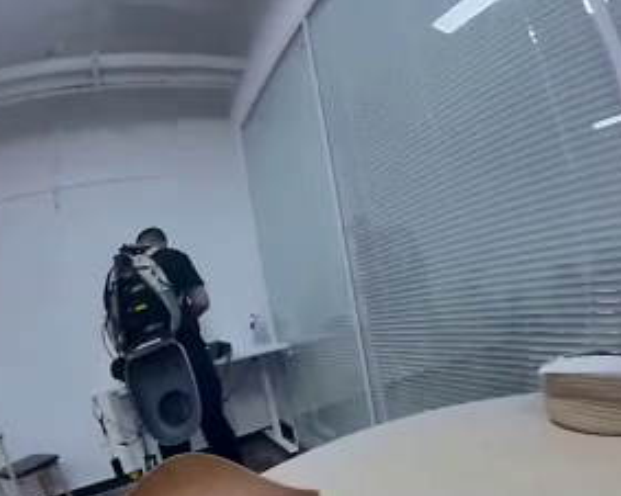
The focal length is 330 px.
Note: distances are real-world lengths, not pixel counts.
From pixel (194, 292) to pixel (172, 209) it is 0.95 meters.
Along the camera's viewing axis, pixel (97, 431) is 1.79 meters out.
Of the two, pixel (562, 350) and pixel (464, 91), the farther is pixel (464, 91).
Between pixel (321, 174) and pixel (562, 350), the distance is 1.22 meters.
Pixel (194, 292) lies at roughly 1.65 meters from the camera.
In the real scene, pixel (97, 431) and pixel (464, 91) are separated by 2.57 meters, point to point.
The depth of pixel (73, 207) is 2.17 meters.
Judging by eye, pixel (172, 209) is 2.37 meters from the camera.
